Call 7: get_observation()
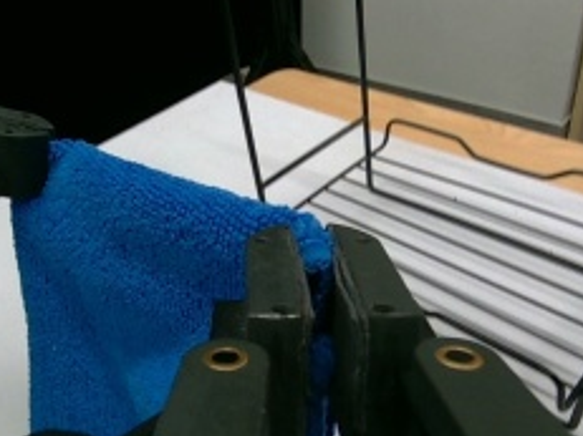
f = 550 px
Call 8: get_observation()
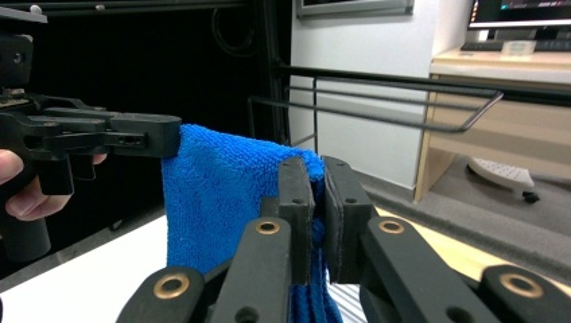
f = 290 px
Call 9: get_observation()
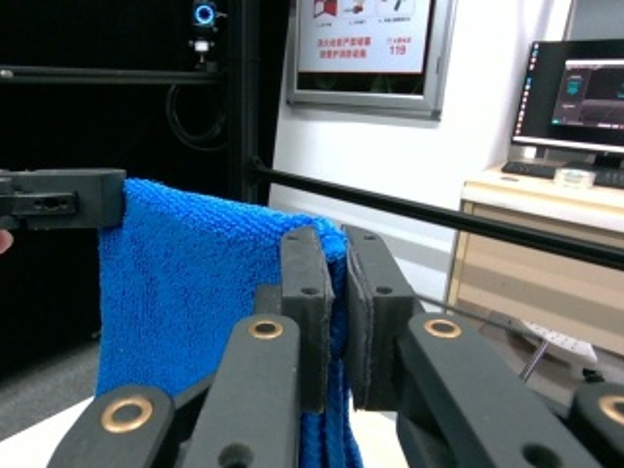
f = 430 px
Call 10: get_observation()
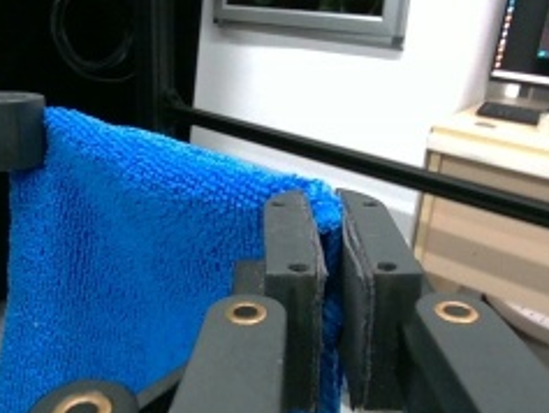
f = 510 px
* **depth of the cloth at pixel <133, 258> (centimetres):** 16.7
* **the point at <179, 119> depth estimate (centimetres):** 140.9
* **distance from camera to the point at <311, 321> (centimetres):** 7.8
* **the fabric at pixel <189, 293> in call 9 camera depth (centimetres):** 16.0
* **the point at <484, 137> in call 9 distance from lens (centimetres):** 140.6
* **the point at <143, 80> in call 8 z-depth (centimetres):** 125.2
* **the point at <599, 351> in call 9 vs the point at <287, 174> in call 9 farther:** point at <599, 351> in call 9
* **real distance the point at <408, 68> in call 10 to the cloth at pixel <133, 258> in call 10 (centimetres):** 120.8
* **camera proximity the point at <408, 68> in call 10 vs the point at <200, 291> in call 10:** point at <200, 291> in call 10
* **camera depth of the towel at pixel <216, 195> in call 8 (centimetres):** 16.2
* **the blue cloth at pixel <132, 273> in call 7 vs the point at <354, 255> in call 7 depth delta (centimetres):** 6.2
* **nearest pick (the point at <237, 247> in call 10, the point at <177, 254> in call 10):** point at <237, 247> in call 10
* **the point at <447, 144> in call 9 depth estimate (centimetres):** 135.7
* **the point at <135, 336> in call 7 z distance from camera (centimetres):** 15.8
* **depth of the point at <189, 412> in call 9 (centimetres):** 6.3
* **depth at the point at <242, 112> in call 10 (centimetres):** 162.0
